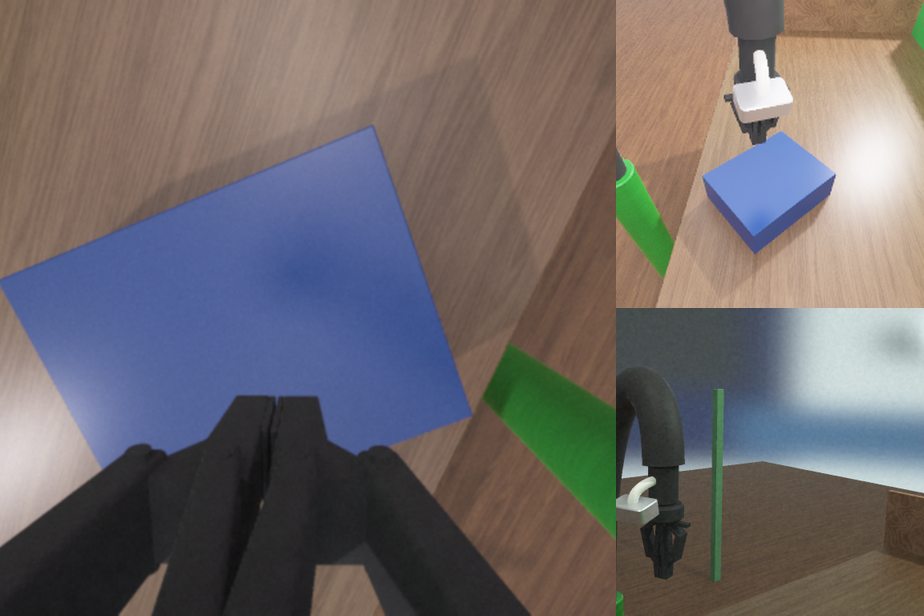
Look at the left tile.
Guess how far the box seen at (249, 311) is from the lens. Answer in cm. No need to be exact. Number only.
22
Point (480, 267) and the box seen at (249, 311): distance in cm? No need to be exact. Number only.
17
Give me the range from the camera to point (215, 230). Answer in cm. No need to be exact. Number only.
21
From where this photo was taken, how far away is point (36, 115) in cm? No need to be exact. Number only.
27
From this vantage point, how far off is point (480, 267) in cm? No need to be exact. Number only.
29
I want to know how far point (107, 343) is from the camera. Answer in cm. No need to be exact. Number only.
22
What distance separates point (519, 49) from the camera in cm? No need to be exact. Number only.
26
